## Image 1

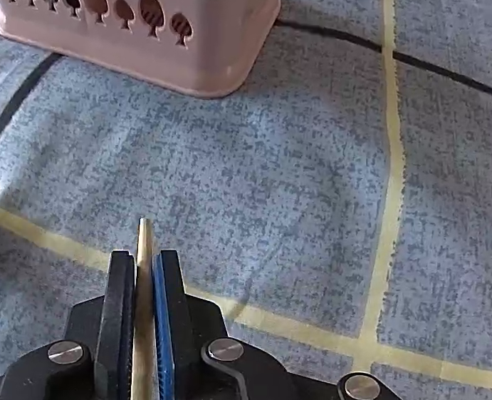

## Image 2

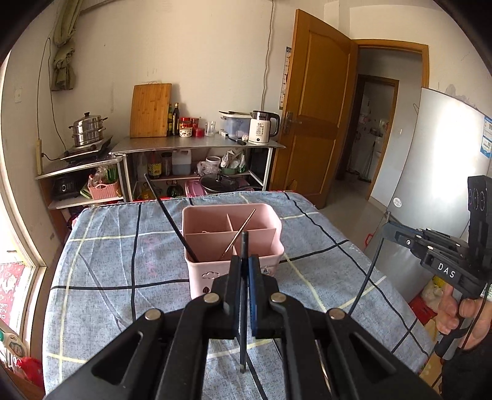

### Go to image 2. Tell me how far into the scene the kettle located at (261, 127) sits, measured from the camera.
Around 1202 millimetres

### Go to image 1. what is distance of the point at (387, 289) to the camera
Around 156 millimetres

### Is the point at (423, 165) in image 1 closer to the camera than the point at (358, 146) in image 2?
Yes

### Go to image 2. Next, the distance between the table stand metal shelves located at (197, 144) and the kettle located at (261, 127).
Around 450 millimetres

